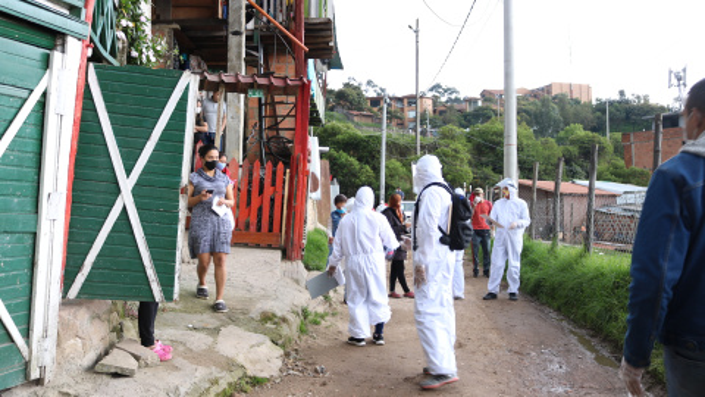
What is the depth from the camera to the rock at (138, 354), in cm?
424.6
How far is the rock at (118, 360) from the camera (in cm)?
397.8
